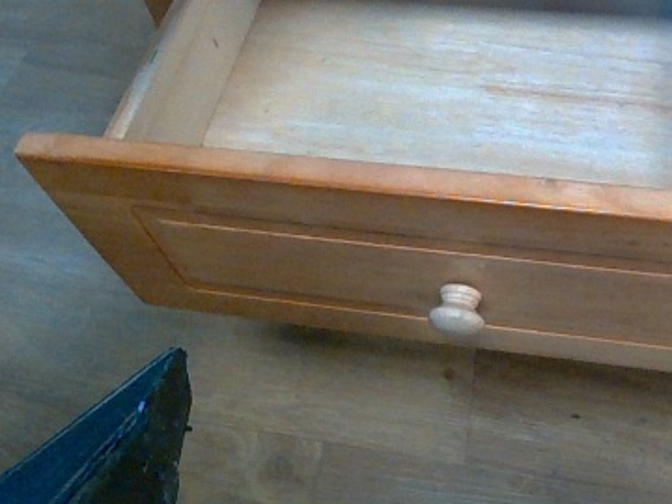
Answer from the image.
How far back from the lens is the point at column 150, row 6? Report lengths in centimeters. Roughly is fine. approx. 46 cm
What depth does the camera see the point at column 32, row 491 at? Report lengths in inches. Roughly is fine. approx. 3 in
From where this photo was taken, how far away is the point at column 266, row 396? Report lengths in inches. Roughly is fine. approx. 26 in
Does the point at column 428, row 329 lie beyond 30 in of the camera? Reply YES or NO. NO
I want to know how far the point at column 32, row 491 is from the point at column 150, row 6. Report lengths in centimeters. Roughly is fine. approx. 43 cm
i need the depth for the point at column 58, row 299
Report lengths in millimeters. approx. 747 mm
